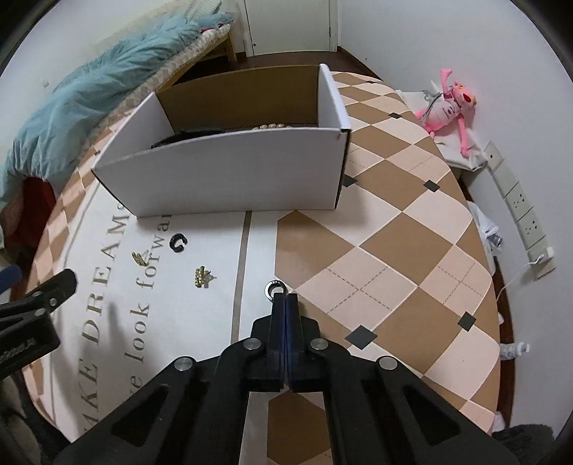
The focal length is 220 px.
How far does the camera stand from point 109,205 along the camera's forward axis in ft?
0.612

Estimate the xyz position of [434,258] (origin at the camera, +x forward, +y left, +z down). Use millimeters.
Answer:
(133, -108, 11)

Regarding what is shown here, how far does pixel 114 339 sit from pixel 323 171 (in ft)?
0.639

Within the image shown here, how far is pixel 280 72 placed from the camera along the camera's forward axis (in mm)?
158

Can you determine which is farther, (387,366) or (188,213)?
(188,213)

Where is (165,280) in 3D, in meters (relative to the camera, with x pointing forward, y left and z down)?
(0.143, 0.087, 0.027)

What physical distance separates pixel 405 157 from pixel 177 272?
224 mm

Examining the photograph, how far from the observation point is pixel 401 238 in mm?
143

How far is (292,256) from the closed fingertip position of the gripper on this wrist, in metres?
0.032

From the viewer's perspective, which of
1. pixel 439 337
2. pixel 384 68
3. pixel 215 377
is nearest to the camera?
pixel 215 377

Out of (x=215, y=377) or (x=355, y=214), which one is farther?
(x=355, y=214)

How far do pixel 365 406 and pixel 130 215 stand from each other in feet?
0.744

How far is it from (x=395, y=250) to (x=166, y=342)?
0.168 metres

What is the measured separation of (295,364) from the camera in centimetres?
7.1

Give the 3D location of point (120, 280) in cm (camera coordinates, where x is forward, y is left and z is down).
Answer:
(14.5, 13.7, 3.1)

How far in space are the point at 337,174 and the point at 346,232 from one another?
43 mm

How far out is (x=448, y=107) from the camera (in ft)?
1.566

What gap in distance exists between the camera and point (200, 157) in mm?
113

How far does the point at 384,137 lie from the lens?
0.643 ft

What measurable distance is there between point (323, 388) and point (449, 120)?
856 millimetres

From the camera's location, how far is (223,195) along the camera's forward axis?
0.479ft

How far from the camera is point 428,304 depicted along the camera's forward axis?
0.391 ft

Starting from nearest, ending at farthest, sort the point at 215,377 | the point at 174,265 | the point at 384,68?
the point at 215,377 < the point at 174,265 < the point at 384,68

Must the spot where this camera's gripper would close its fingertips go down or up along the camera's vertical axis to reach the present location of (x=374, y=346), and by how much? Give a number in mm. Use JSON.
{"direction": "down", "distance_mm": 25}

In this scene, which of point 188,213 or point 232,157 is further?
point 188,213

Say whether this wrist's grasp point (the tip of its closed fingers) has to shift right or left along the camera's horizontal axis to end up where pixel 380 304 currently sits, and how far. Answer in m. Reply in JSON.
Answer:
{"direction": "right", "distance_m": 0.058}

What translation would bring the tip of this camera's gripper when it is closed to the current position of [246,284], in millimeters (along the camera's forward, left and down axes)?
(8, 25, -10)
